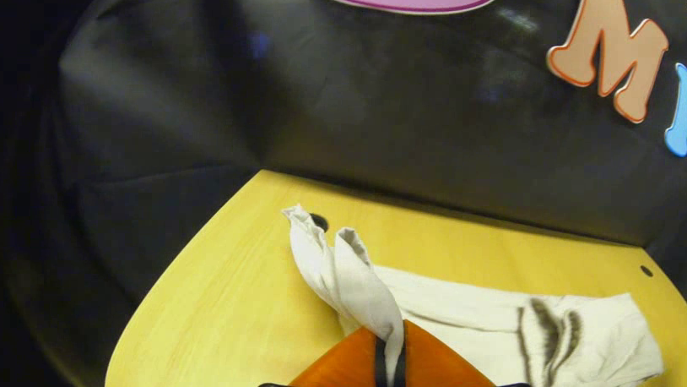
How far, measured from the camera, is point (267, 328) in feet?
0.77

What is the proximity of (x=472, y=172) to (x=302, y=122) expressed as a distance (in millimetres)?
279

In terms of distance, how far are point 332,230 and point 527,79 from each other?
37.1 cm

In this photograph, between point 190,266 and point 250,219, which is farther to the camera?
point 250,219

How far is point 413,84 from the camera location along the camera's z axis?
1.059ft

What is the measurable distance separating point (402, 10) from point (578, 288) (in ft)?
1.81

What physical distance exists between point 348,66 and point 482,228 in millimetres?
378

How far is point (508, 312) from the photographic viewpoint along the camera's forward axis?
0.791 ft

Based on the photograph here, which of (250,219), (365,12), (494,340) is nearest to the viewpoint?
(494,340)

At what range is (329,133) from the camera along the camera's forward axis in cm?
39.9

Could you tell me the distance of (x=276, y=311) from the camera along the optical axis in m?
0.25

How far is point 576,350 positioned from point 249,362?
32.1cm

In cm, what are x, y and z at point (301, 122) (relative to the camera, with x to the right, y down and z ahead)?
(-6.6, -12.2, 39.6)

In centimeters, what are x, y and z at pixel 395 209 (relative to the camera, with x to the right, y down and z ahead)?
(8.8, 3.2, 45.4)

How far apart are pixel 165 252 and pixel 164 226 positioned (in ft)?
0.23

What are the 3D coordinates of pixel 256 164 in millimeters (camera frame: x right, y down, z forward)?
(-159, -60, 472)

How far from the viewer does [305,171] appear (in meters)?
0.46

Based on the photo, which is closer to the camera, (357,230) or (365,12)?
(365,12)

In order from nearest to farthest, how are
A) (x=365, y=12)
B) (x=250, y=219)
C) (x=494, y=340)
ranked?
(x=494, y=340), (x=365, y=12), (x=250, y=219)

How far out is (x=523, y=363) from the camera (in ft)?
0.58

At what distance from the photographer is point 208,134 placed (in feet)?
1.35

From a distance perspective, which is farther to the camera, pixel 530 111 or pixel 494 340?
pixel 530 111

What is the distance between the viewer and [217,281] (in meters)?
0.28
